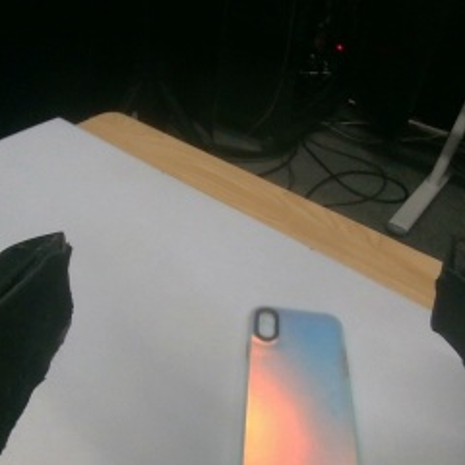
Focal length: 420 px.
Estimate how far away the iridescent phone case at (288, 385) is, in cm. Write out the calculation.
True size ≈ 7.3 cm
Opposite edges: (248, 385), (349, 385)
Apparent size = 349 − 248 = 101 px
Distance = focal length × true size / apparent size = 420 × 7.3 / 101 = 30.4 cm
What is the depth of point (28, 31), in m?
1.128
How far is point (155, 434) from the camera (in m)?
0.271
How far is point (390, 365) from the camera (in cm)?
31.9
